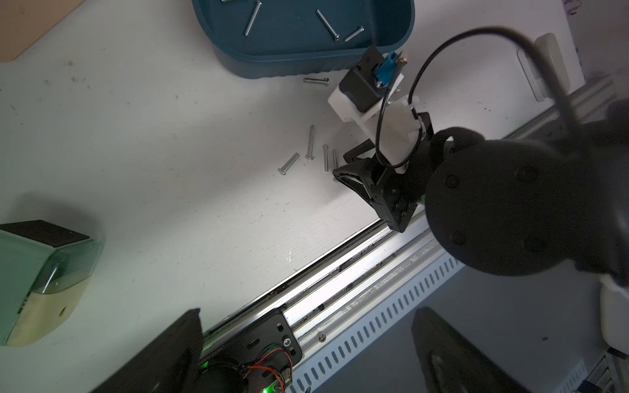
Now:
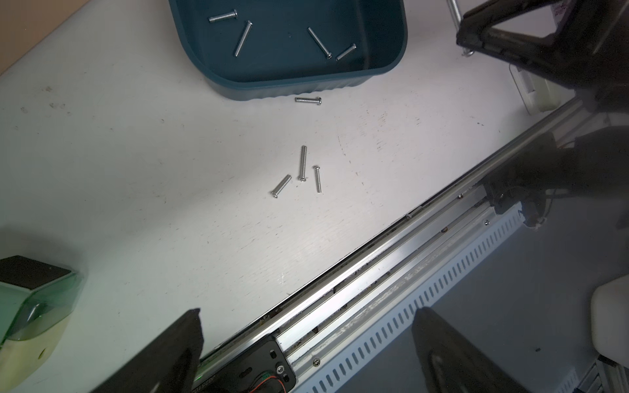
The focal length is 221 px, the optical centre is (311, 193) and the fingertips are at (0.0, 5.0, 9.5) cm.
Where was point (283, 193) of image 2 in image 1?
[291, 171]
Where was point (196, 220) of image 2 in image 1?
[207, 194]
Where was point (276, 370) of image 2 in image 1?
[283, 343]
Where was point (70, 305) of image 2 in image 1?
[88, 269]
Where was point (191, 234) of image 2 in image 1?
[202, 207]
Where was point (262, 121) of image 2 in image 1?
[272, 100]
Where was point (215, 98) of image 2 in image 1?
[226, 76]
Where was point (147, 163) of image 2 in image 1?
[160, 137]
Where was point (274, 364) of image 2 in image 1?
[281, 337]
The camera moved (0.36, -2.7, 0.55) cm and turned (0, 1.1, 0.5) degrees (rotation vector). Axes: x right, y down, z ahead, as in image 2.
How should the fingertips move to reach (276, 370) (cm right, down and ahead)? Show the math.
Same point in image 1: (283, 343)
Lens distortion: small
Corrected for the turn = (283, 343) rotated by (0, -1.1, -0.5) degrees = (280, 344)
Disparity in y = 344 − 370 = -26 px
Pixels from centre = 344 − 193 = 151 px
Depth = (focal length × move down − pixels from centre × move ahead) / disparity = (221 × (-2.7) − 151 × 0.55) / (-26) = (-596.7 − 83.05) / (-26) = -679.75 / (-26) = 26.1 cm
Right of the camera ≈ -4.1 cm
Down from the camera ≈ 19.6 cm
Offset = (right, down, depth) − fingertips = (-4.1, 19.6, 26.1) − (0.0, 5.0, 9.5) = (-4.1, 14.6, 16.6) cm
Between the fingers? no
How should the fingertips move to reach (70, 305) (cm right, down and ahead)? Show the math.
Same point in image 1: (88, 269)
Lens distortion: small
Corrected for the turn = (88, 269) rotated by (0, -1.1, -0.5) degrees = (80, 273)
Disparity in y = 273 − 305 = -32 px
Pixels from centre = 273 − 193 = 80 px
Depth = (focal length × move down − pixels from centre × move ahead) / disparity = (221 × (-2.7) − 80 × 0.55) / (-32) = (-596.7 − 44) / (-32) = -640.7 / (-32) = 20.0 cm
Right of the camera ≈ -21.9 cm
Down from the camera ≈ 9.5 cm
Offset = (right, down, depth) − fingertips = (-21.9, 9.5, 20.0) − (0.0, 5.0, 9.5) = (-21.9, 4.5, 10.5) cm
Between the fingers? no
